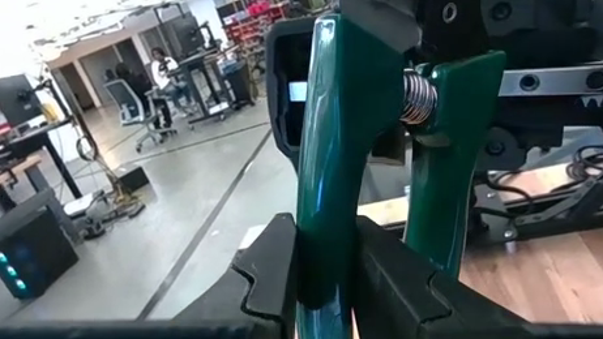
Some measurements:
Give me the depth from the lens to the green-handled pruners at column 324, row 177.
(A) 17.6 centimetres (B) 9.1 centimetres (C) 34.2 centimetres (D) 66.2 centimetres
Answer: B
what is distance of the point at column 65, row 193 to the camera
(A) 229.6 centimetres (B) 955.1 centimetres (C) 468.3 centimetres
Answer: C
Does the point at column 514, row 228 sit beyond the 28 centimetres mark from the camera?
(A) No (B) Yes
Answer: B
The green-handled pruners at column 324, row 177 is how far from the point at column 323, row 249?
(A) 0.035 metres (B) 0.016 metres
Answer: B
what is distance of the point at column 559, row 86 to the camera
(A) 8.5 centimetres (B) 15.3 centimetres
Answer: B
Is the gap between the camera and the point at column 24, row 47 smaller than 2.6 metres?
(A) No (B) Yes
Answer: A
